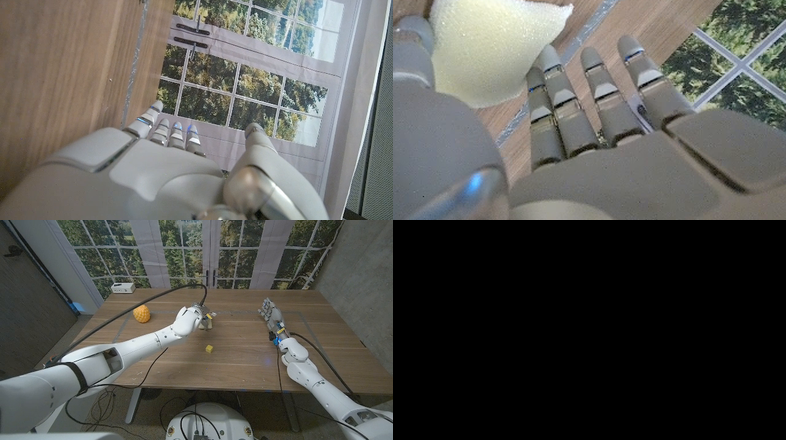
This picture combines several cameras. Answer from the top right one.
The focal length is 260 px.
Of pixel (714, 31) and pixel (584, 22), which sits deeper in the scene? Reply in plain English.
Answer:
Pixel (714, 31) is further away.
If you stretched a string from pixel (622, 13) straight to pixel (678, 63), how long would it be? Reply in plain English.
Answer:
Approximately 22.9 centimeters.
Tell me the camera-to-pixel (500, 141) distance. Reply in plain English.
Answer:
Looks like 26.8 centimeters.
